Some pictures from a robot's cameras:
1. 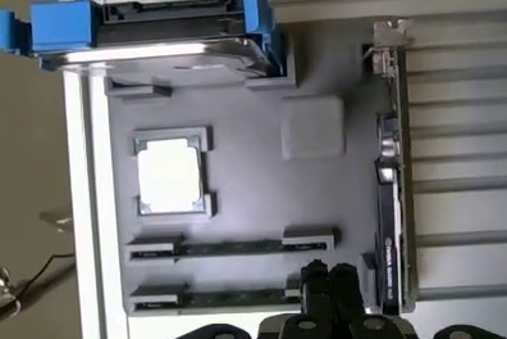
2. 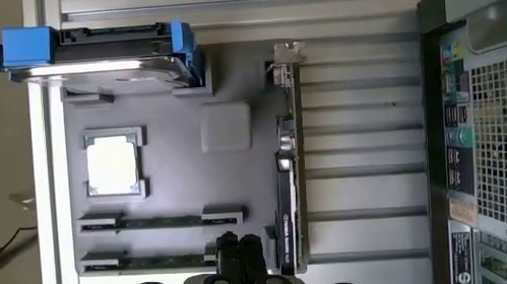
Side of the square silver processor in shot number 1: left.
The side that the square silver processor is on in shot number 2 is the left.
